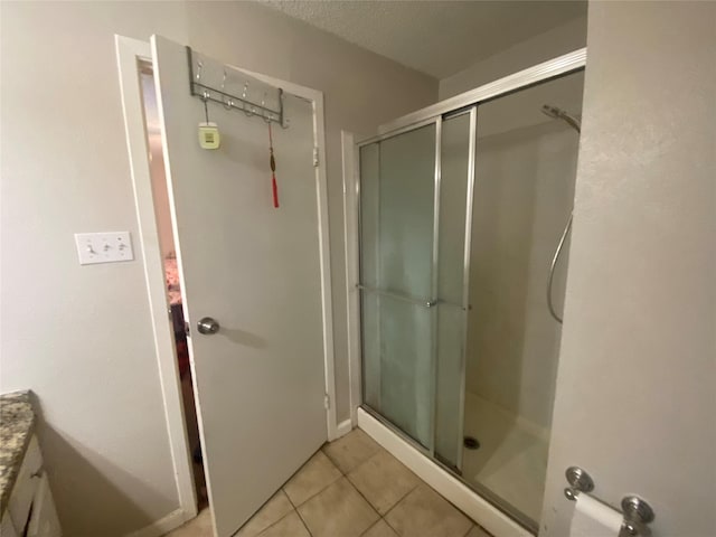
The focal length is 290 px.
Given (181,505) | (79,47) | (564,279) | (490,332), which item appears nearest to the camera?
(79,47)

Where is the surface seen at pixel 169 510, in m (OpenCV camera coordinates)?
(-0.87, 1.12, 1.34)

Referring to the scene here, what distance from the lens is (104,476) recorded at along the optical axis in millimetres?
1187

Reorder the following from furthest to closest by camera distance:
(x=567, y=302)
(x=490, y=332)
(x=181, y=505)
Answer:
1. (x=490, y=332)
2. (x=181, y=505)
3. (x=567, y=302)

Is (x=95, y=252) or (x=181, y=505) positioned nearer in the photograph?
(x=95, y=252)

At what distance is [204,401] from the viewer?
3.86ft

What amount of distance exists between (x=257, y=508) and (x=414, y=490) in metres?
0.79

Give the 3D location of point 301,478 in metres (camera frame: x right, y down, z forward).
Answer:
(-0.31, 1.16, 1.60)

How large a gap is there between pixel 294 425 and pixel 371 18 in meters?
2.14

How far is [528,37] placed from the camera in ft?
5.31

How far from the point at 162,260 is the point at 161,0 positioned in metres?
0.98

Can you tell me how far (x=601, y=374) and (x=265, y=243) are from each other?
1.25 m

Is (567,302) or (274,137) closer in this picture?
(567,302)

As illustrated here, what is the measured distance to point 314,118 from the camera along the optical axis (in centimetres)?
149

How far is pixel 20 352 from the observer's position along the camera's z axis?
1.01m

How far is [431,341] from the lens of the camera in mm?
1534

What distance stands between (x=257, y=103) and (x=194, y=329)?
976 millimetres

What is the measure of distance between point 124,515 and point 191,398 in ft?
1.71

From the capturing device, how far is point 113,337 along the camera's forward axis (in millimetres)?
1144

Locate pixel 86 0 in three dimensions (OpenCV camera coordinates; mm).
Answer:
(-916, -905, 977)

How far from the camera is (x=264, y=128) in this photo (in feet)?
4.21

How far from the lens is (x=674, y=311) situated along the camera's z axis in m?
0.53

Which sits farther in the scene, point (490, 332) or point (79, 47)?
point (490, 332)
